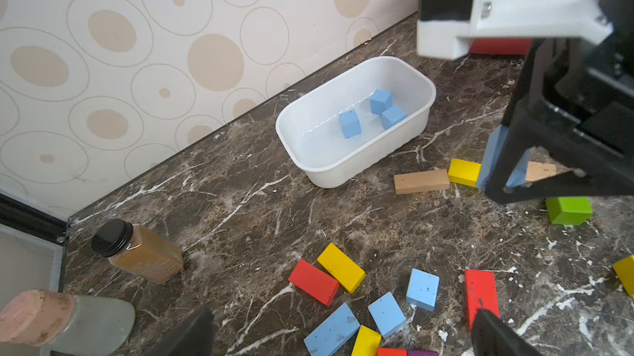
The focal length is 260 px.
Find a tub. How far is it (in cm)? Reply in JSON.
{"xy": [336, 173], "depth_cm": 37.4}
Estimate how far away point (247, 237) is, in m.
0.396
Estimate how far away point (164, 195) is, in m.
0.483
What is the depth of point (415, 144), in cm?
42.7
